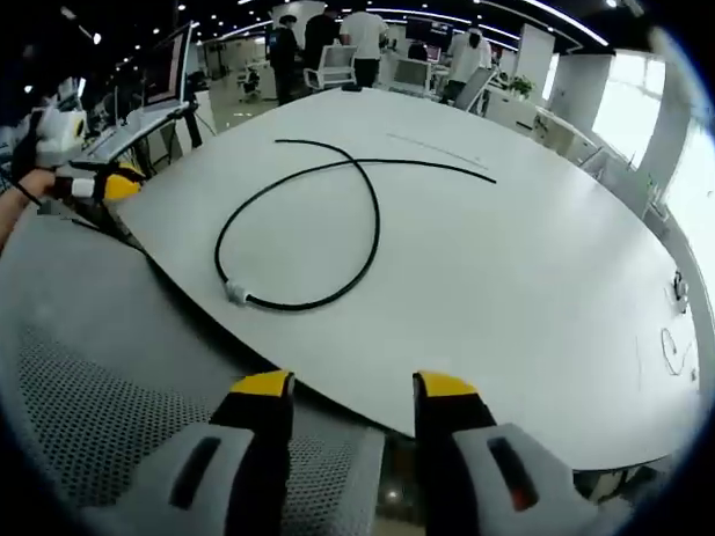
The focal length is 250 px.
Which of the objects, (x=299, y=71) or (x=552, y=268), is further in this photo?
(x=299, y=71)

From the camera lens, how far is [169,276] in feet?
0.87

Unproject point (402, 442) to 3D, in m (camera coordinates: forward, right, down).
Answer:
(0.172, 0.040, 0.153)

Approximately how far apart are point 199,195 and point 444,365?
1.574ft

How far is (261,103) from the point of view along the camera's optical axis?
3.20m

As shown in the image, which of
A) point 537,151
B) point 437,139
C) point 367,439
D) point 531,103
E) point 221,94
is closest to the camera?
point 367,439

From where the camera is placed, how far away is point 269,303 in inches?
9.75

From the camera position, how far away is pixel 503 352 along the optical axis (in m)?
0.23

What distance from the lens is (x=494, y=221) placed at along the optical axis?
363mm

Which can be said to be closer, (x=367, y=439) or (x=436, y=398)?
(x=436, y=398)

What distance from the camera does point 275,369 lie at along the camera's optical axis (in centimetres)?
22.1

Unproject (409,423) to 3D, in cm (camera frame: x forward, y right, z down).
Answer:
(18.5, 4.7, 14.0)

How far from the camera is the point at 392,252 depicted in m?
0.31

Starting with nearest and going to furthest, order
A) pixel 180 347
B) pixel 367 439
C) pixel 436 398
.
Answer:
pixel 436 398 → pixel 367 439 → pixel 180 347

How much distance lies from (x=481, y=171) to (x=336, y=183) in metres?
0.33

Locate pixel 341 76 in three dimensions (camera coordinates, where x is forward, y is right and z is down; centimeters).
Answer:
(206.3, -17.5, -207.8)

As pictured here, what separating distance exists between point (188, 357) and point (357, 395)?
0.18 meters

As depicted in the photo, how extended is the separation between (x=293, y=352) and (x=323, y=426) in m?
0.08

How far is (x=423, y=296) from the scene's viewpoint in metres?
0.27

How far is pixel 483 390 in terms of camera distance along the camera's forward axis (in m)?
0.20

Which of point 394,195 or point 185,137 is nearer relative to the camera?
point 394,195

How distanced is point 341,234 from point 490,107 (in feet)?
10.11

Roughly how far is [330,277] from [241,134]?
562mm
